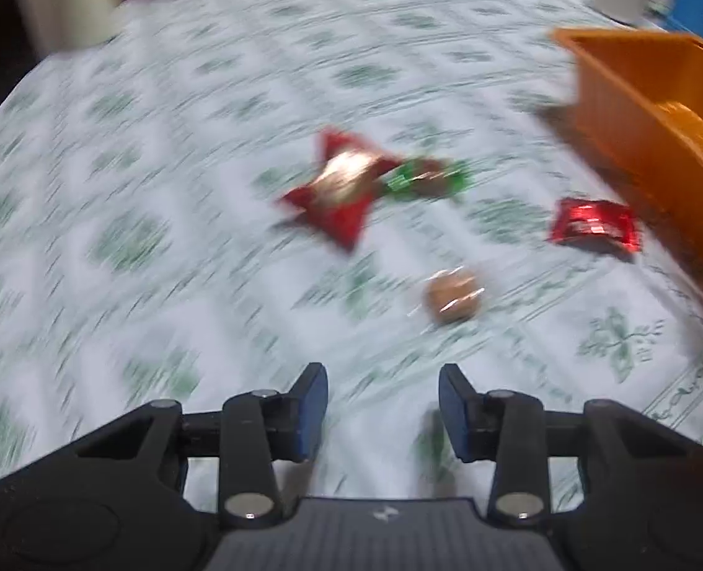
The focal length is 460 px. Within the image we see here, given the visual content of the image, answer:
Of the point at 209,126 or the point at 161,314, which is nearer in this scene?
the point at 161,314

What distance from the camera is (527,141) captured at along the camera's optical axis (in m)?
0.28

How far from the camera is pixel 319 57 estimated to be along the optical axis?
0.35 metres

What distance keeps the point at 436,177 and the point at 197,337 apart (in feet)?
0.49

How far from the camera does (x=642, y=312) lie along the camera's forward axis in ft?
0.67

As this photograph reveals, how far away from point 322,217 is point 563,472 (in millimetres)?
162

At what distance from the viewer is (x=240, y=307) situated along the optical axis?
0.21 m

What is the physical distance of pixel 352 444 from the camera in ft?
0.57

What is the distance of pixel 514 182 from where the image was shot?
0.26 m

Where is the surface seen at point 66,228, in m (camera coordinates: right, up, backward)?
(-0.178, 0.033, -0.247)

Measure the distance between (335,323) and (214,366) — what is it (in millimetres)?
58

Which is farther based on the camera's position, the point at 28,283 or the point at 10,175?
the point at 10,175

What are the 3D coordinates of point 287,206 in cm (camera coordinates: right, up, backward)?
(-3.6, 4.3, -25.0)

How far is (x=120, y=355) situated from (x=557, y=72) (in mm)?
393

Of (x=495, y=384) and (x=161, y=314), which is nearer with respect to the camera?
(x=495, y=384)

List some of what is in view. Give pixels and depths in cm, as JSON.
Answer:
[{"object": "green-wrapped candy", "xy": [429, 176], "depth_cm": 24.5}, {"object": "small red packet", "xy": [594, 225], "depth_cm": 22.3}, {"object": "round brown candy", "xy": [454, 297], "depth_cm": 20.5}, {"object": "large red packet", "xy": [336, 188], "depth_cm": 22.3}]

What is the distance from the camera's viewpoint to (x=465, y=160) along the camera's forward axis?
0.27 meters

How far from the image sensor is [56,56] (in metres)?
0.41
